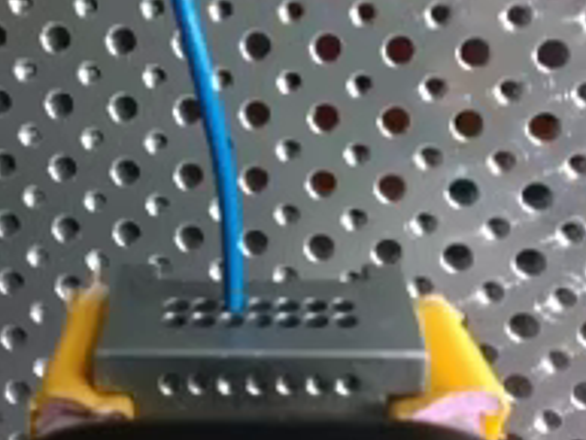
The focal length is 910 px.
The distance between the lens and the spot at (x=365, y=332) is 5 inches.
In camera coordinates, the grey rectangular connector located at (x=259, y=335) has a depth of 4 inches.
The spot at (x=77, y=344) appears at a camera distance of 5 inches.
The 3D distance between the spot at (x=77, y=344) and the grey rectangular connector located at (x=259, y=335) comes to 1 inch.
